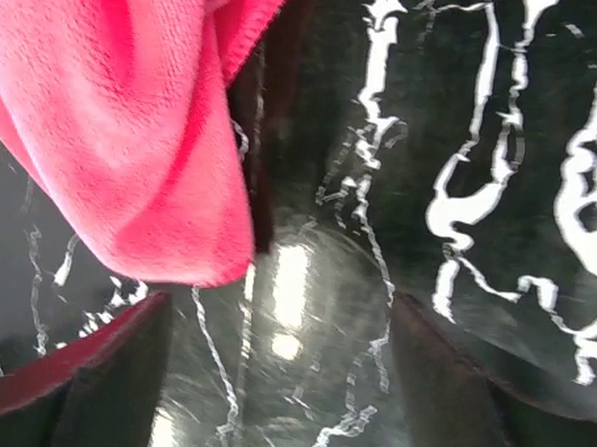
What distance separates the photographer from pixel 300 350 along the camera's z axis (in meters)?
0.208

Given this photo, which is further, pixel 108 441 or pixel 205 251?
pixel 205 251

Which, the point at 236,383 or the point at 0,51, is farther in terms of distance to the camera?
the point at 236,383

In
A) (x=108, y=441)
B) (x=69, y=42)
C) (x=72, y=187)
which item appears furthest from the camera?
(x=72, y=187)

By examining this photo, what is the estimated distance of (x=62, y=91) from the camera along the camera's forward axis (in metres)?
0.149

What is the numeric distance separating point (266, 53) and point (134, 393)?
12.9 cm

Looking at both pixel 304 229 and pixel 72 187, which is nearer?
pixel 72 187

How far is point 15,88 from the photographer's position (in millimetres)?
148

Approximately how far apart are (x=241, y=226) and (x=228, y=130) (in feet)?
0.115

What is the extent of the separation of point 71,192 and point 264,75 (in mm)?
80

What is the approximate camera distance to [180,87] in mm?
155

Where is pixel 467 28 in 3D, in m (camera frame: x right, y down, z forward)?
(0.053, -0.061, 0.164)

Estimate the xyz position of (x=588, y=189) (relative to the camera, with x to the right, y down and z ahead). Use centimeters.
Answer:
(9.0, -1.0, 16.1)

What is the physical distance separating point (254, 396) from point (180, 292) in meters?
0.055

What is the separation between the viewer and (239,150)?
0.200 meters

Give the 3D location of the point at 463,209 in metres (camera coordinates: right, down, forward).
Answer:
(0.056, -0.005, 0.175)

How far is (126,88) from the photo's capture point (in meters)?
0.151

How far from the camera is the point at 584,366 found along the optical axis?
0.171 metres

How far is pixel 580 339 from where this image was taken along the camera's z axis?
0.170 meters

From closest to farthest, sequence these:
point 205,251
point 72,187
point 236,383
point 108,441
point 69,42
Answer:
point 108,441 < point 69,42 < point 72,187 < point 205,251 < point 236,383

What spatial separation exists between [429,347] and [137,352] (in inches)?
2.52

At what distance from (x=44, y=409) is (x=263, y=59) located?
0.489 ft

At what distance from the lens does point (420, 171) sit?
0.583 feet
